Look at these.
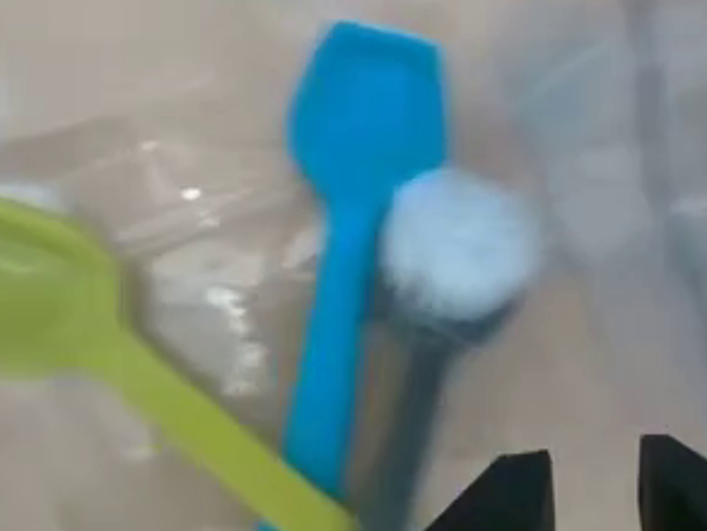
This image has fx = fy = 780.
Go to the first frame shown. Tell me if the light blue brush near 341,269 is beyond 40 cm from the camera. no
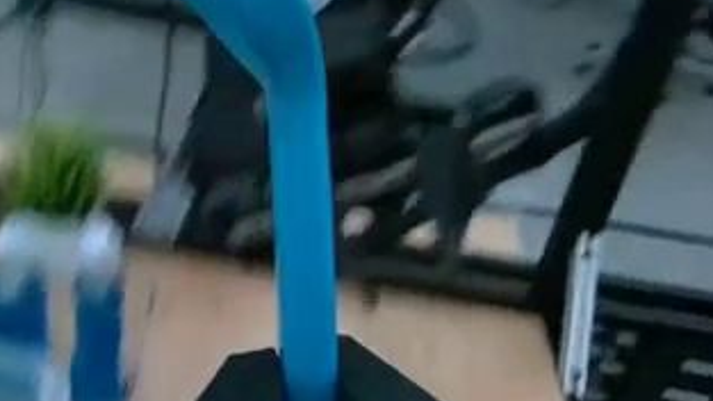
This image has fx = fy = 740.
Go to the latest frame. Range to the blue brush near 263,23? 9.0 cm from the camera.
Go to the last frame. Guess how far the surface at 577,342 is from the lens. About 73.7 cm.
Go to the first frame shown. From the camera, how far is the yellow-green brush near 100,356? It's 20.4 cm away.
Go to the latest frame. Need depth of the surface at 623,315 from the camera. About 81.3 cm.
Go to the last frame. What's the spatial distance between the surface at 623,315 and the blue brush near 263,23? Estimated: 78.8 cm.
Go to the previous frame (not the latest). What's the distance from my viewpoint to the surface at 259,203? The camera is 22.6 cm from the surface at 259,203.
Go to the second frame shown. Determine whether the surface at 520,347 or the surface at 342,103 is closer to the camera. Closer: the surface at 342,103
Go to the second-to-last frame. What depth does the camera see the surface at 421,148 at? 21.2 cm, roughly.
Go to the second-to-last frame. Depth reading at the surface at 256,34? About 23.0 cm from the camera.
